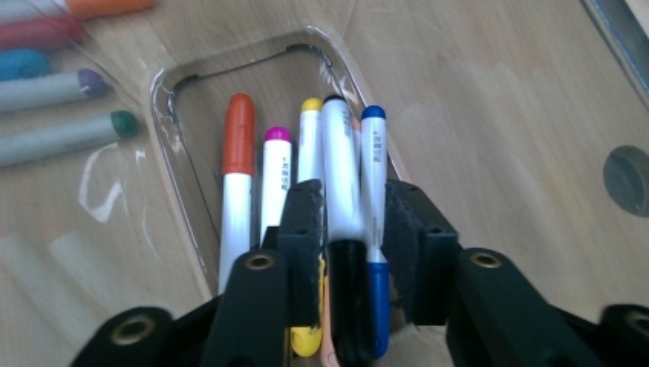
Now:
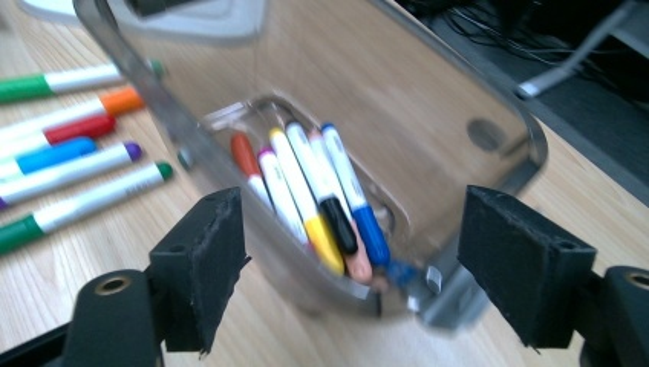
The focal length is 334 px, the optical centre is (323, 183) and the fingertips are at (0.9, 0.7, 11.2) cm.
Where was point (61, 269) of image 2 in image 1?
out of view
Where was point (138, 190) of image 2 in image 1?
[81, 144]
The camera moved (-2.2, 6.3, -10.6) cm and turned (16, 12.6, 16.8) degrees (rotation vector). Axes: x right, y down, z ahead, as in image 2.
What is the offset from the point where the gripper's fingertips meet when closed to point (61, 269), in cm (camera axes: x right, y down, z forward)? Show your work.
Same point in image 1: out of view, so can't triangulate
Depth by eye ≈ 21.7 cm
Right of the camera ≈ -17.2 cm
Down from the camera ≈ 5.7 cm
From the fingertips = (right, down, depth) − fingertips = (-17.2, 5.7, 21.7) − (0.9, 0.7, 11.2) = (-18.1, 5.0, 10.5) cm
Would closing now pinch that exact spot? no
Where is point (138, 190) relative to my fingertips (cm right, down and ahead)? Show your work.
Same point in image 1: (81, 144)
Lens distortion: small
Without the rotation = (81, 144) rotated by (-16, -12.6, -16.8) degrees = (-55, 344)
Disparity in x = -55 − 138 = -193 px
Pixels from centre = -55 − 323 = -378 px
Depth = (focal length × move right − pixels from centre × move ahead) ÷ disparity = (334 × (-2.2) − (-378) × (-10.6)) ÷ (-193) = (-734.8 − 4006.8) ÷ (-193) = -4741.6 ÷ (-193) = 24.6 cm
Right of the camera ≈ -13.8 cm
Down from the camera ≈ 0.5 cm
From the fingertips = (right, down, depth) − fingertips = (-13.8, 0.5, 24.6) − (0.9, 0.7, 11.2) = (-14.7, -0.2, 13.4) cm
Would closing now pinch that exact spot? no
